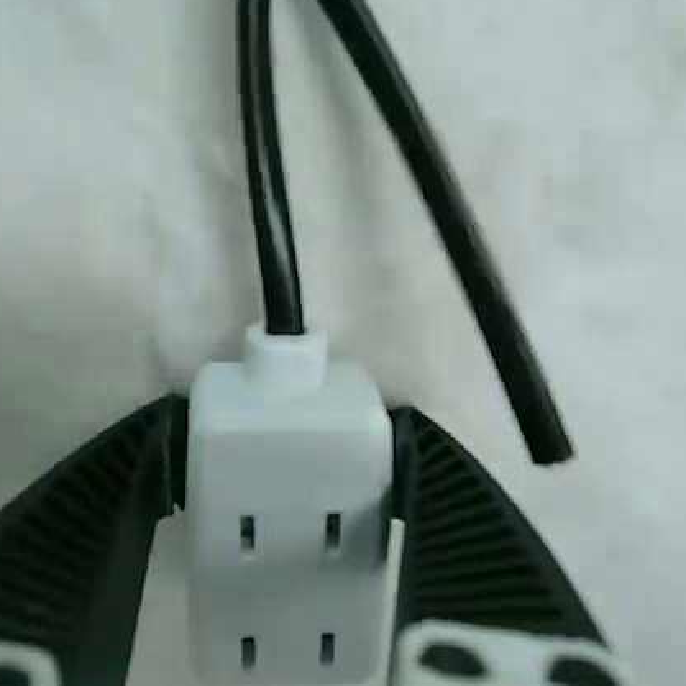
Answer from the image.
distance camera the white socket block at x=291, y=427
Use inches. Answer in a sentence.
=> From the viewpoint of this photo, the white socket block at x=291, y=427 is 4.6in away.
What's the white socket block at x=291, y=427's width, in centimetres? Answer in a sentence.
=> The white socket block at x=291, y=427 measures 3.3cm across.
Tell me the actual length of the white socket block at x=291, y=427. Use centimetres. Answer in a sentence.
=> The estimated length of the white socket block at x=291, y=427 is 6.3cm.
